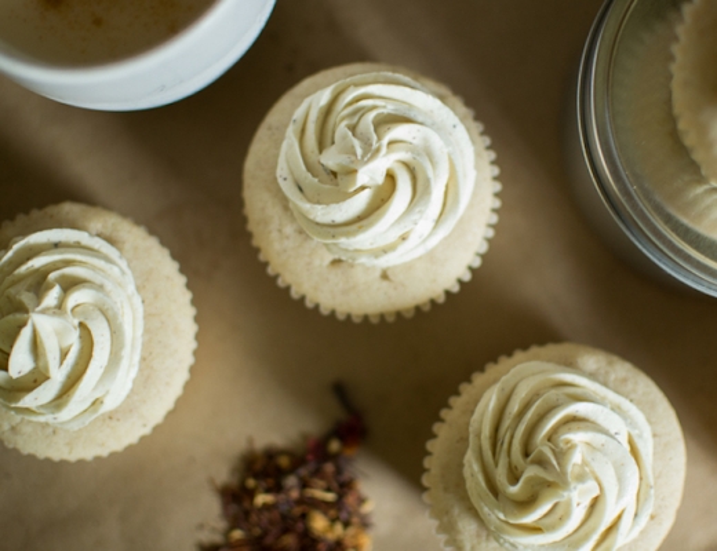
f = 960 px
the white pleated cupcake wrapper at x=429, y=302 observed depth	0.270m
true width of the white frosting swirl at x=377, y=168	0.048m
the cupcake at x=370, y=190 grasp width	0.066m
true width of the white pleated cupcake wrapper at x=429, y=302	0.059m
